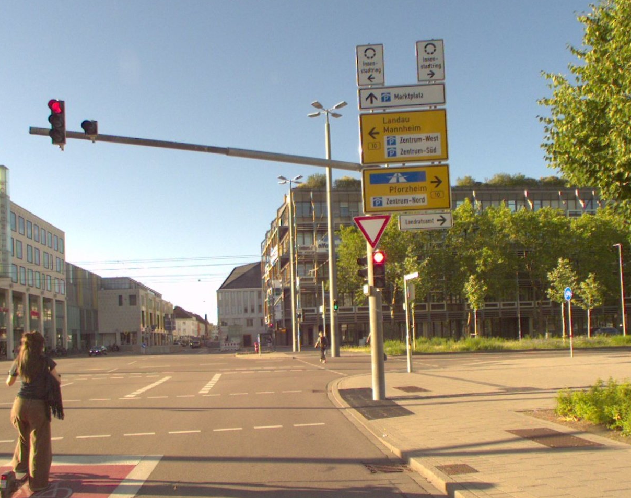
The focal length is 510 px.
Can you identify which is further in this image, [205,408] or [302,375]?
[302,375]

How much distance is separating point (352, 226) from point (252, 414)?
4.73m

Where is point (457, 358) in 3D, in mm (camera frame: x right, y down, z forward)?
(7042, 5514, 25959)

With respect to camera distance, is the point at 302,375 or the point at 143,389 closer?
the point at 143,389

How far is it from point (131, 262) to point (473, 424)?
29417 mm

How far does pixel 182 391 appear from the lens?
13.2 meters

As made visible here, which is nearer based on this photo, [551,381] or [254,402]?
[254,402]

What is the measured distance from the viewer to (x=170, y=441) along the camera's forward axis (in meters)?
6.66

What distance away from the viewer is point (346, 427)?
792 centimetres

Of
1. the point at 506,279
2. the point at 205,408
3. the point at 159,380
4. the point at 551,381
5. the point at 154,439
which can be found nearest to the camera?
the point at 154,439

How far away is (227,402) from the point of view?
36.1 ft

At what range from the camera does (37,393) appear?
4.69m

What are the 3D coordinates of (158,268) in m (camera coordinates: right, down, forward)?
(-11.53, 1.35, 36.05)

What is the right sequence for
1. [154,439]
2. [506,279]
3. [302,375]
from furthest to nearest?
[506,279], [302,375], [154,439]

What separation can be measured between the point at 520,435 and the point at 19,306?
81275 millimetres

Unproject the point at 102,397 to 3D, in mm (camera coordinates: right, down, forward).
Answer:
(-5367, 3650, 11838)

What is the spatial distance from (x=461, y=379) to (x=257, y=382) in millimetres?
6044

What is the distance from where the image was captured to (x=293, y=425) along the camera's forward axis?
808 centimetres

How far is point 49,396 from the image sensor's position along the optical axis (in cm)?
470

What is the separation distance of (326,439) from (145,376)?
13.4m

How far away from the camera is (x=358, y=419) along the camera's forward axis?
862 cm

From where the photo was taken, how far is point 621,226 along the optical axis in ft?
27.3

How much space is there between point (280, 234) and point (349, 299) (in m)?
12.7
